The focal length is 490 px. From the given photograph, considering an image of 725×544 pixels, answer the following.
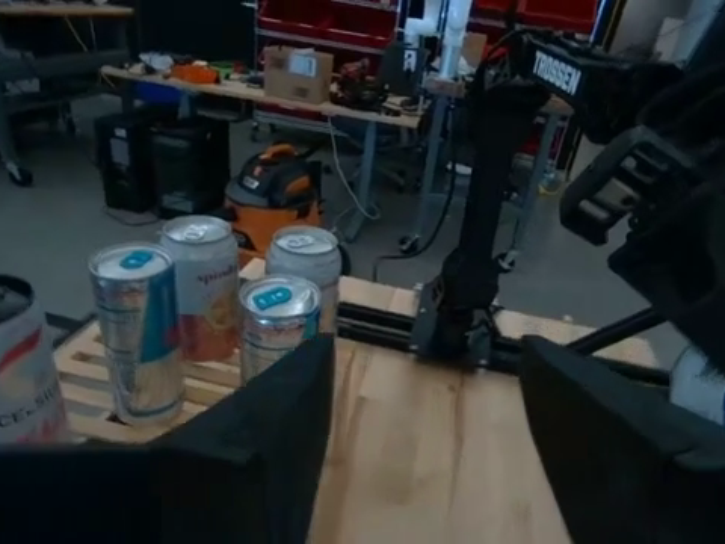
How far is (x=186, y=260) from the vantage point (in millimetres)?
406

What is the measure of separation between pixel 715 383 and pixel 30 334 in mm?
317

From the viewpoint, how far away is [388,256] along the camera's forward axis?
2947mm

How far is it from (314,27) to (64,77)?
183.6 cm

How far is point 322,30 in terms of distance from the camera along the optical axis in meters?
3.825

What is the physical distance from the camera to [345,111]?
2761 mm

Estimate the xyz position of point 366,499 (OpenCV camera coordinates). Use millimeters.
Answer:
(5, 251, 537)

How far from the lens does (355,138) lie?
11.401 feet

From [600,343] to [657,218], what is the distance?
0.542 meters

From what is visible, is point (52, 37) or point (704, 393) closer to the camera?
point (704, 393)

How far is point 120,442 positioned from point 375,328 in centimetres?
47.2

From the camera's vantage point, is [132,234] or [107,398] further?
[132,234]

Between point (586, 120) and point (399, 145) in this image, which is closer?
point (586, 120)

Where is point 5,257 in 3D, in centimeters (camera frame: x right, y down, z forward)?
(-175.1, -7.0, 250.4)

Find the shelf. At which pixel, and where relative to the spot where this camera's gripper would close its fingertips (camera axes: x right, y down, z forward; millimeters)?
(80, 370), offset (-257, 65, 322)

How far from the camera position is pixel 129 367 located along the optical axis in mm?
354

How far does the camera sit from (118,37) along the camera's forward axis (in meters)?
3.804

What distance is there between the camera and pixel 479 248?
2.199 ft
